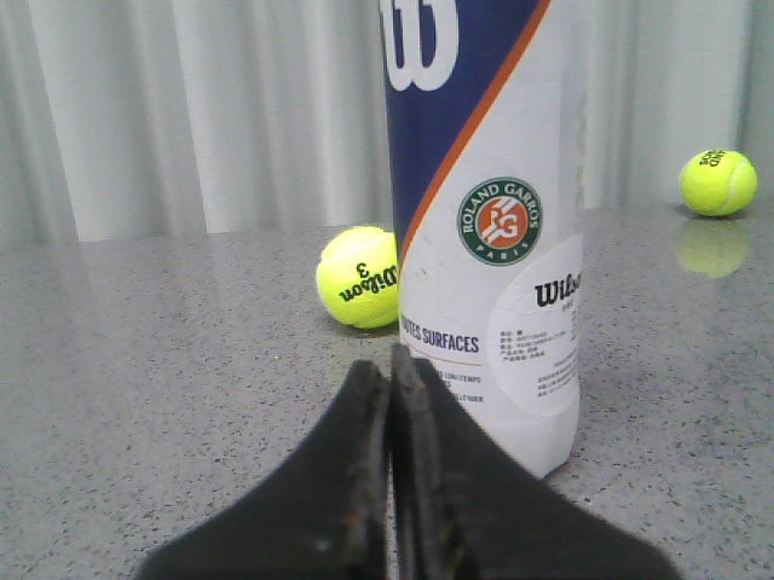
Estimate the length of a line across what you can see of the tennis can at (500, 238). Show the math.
True size ≈ 6.5 cm
Opposite edges: (398, 238), (581, 238)
Size in the image = 581 - 398 = 183 px
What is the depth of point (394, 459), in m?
0.114
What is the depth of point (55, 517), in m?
0.247
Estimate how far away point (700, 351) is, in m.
0.340
